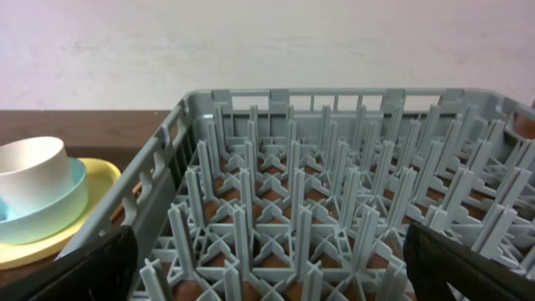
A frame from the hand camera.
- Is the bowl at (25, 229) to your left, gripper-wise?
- yes
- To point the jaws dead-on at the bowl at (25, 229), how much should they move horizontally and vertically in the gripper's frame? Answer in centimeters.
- left 25.0 centimeters; down 12.1 centimeters
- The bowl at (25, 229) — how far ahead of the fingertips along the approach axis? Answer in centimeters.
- 14.6 centimeters
